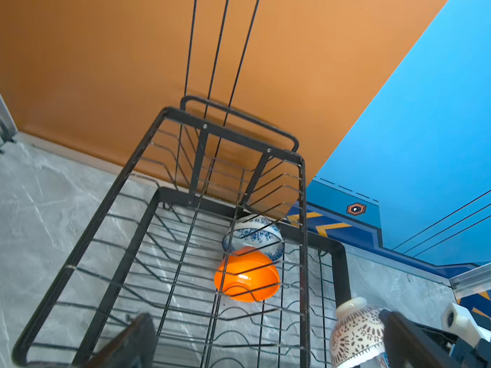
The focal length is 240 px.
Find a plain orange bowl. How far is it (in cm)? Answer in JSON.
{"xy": [250, 284], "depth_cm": 40.4}
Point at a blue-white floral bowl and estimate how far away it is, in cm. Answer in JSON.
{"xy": [248, 236], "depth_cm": 43.3}
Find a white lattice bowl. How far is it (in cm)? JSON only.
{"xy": [356, 339], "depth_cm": 28.7}
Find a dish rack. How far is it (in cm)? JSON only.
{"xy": [160, 219], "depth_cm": 46.5}
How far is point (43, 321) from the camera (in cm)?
16.4
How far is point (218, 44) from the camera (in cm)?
33.2
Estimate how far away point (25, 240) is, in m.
0.38
